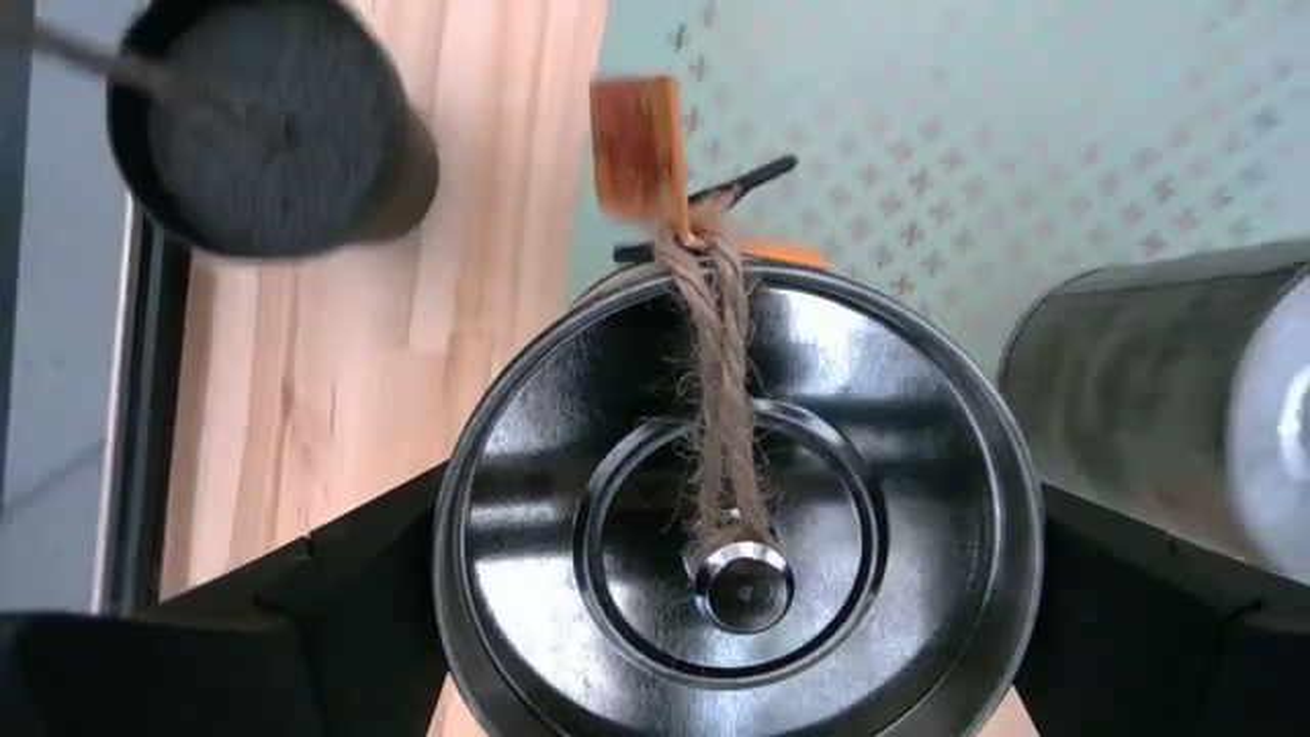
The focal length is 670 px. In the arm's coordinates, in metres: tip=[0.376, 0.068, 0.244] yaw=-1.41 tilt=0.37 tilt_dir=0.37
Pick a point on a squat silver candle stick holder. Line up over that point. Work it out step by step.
Squat silver candle stick holder: pixel (744, 592)
Where the gripper would land: (721, 489)
Gap right in the picture ≈ 0.003 m
Gap up in the picture ≈ -0.008 m
Picture right, in the arm's axes = (cos(yaw), sin(yaw)) = (cos(-1.41), sin(-1.41)) = (0.160, -0.987)
Picture up, in the arm's axes = (-sin(yaw), cos(yaw)) = (0.987, 0.160)
Move = gap right × picture right + gap up × picture up = 0.003 × (0.160, -0.987) + (-0.008) × (0.987, 0.160) = (-0.007, -0.004) m
Goal = tip + move = (0.376, 0.068) + (-0.007, -0.004) = (0.369, 0.064) m
Length of the move = √((-0.007)² + (-0.004)²) = 0.008 m
Lined up before moving (within 0.02 m)? 0.008 < 0.02, so yes
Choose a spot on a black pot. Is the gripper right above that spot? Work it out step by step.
Black pot: pixel (269, 123)
Where the gripper would land: (721, 489)
Gap right in the picture ≈ -0.183 m
Gap up in the picture ≈ 0.125 m
Picture right, in the arm's axes = (cos(yaw), sin(yaw)) = (cos(-1.41), sin(-1.41)) = (0.160, -0.987)
Picture up, in the arm's axes = (-sin(yaw), cos(yaw)) = (0.987, 0.160)
Move = gap right × picture right + gap up × picture up = -0.183 × (0.160, -0.987) + 0.125 × (0.987, 0.160) = (0.094, 0.201) m
Goal = tip + move = (0.376, 0.068) + (0.094, 0.201) = (0.470, 0.269) m
Length of the move = √(0.094² + 0.201²) = 0.222 m
Lined up (within 0.02 m)? 0.222 ≥ 0.02, so no
